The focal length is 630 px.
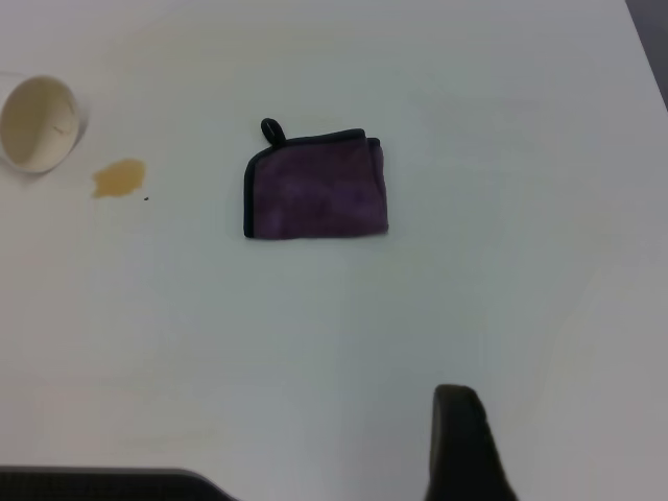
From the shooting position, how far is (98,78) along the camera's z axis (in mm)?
668

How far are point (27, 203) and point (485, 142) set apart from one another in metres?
0.432

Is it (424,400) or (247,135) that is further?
(247,135)

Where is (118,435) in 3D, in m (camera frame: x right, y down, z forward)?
(-0.153, 0.131, 0.466)

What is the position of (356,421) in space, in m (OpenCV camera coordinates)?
(0.021, 0.122, 0.471)

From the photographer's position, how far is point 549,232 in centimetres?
56.2

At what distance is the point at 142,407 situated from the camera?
477 millimetres

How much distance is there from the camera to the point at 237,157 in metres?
0.611

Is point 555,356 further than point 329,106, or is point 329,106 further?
point 329,106

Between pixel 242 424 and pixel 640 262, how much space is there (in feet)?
1.172

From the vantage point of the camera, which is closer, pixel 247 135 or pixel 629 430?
pixel 629 430

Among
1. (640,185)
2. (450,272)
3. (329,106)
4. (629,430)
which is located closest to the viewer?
(629,430)

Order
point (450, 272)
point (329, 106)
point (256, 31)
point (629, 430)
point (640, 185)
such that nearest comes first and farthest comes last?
point (629, 430), point (450, 272), point (640, 185), point (329, 106), point (256, 31)

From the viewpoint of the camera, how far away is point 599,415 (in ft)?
1.552

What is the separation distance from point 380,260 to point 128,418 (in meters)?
0.237

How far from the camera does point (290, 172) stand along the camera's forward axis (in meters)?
0.584

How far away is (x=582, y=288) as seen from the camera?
531mm

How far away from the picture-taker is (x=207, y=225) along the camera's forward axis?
0.568 metres

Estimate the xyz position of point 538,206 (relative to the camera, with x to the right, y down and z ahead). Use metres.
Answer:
(0.190, -0.045, 0.578)

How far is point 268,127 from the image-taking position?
61.6cm

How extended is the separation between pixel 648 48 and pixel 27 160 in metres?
0.666

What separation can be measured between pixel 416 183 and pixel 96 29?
403mm

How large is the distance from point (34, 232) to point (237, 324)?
0.205 m
